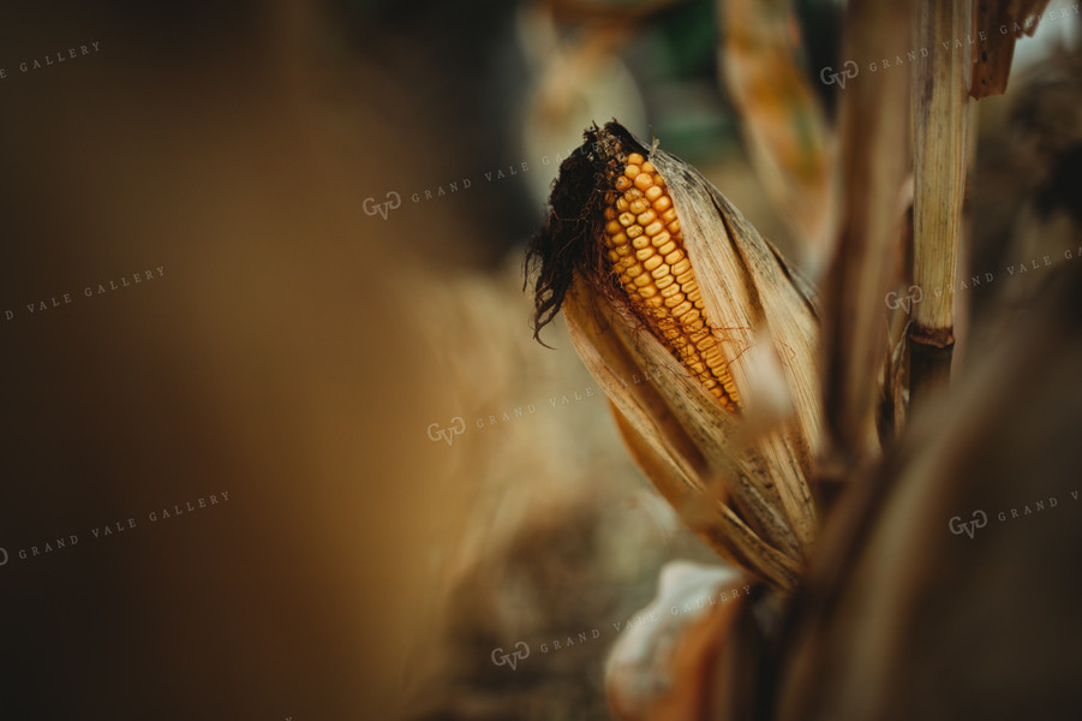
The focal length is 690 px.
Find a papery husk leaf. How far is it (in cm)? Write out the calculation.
Pixel: (748, 313)
Opposite edges: (658, 150), (809, 543)
Size in pixels = √((809 − 658)² + (543 − 150)²) = 421 px
True size ≈ 17.1 cm
Depth = focal length × true size / size in pixels = 690 × 17.1 / 421 = 28.0 cm
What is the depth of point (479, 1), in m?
0.32
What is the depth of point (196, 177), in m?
0.32
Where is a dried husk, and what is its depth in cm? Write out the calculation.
Pixel: (683, 416)
Opposite edges: (615, 124), (773, 585)
Size in pixels = √((773 − 615)² + (585 − 124)²) = 487 px
True size ≈ 20.2 cm
Depth = focal length × true size / size in pixels = 690 × 20.2 / 487 = 28.6 cm
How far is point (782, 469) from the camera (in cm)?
28.8
